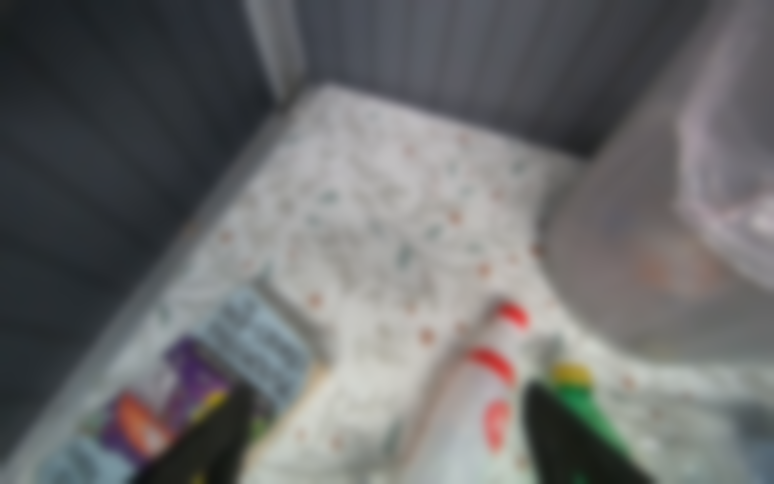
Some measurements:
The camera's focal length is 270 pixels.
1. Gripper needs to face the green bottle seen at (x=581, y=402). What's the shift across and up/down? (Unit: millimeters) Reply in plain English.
I'd say 169mm to the right and 132mm down.
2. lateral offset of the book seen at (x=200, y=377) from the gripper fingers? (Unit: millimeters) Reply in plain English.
Should be 165mm to the left.
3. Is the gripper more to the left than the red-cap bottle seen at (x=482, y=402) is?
yes
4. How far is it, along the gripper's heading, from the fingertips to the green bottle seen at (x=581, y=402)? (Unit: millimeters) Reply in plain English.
Looks like 87mm.
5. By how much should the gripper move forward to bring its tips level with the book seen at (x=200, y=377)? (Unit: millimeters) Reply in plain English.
Around 108mm forward.
